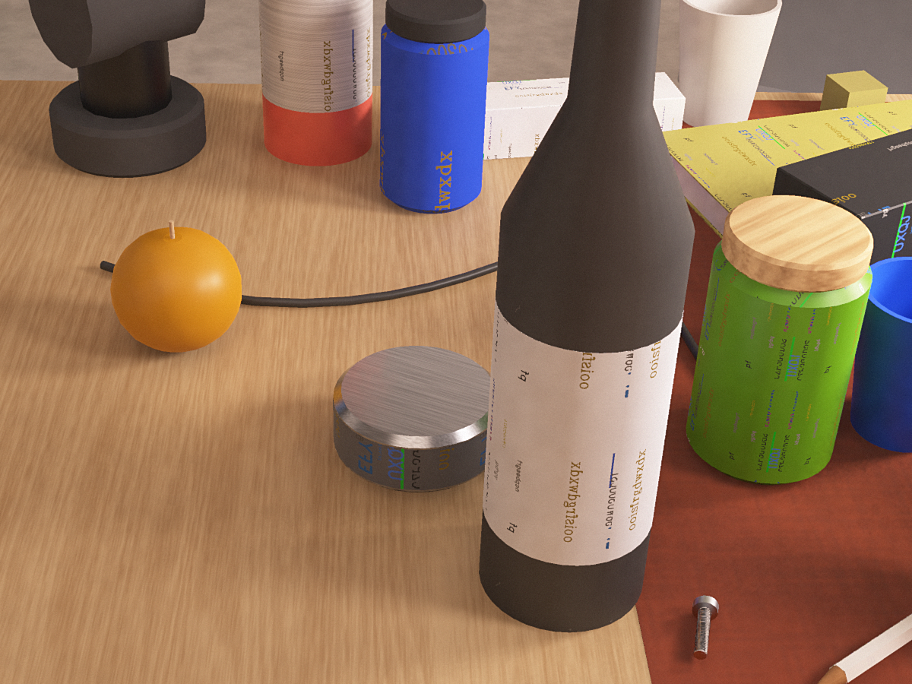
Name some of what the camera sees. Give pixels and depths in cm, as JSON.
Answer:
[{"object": "jar", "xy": [779, 338], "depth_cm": 67.7}, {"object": "bolt", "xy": [704, 616], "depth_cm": 64.3}]

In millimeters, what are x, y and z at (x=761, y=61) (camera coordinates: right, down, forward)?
(218, -200, 1041)

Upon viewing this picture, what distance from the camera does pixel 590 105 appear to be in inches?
20.77

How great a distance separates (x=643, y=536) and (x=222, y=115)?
554 millimetres

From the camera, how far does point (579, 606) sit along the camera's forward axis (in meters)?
0.635

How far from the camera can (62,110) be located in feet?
3.206

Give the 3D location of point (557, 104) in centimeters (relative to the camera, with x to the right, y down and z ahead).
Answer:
(7.0, -16.3, 100.4)

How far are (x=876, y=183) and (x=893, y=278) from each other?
6.9cm

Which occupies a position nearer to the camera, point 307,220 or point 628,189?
point 628,189

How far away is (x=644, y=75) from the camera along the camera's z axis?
0.523 metres

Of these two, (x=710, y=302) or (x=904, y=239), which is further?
(x=904, y=239)

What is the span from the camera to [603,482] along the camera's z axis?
1.956 ft

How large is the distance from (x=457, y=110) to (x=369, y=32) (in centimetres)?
10.9

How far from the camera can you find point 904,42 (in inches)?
74.92

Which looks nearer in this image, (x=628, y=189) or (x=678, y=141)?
(x=628, y=189)

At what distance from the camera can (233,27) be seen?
304.1 centimetres

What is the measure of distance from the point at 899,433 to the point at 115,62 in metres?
0.542

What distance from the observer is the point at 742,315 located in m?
0.681
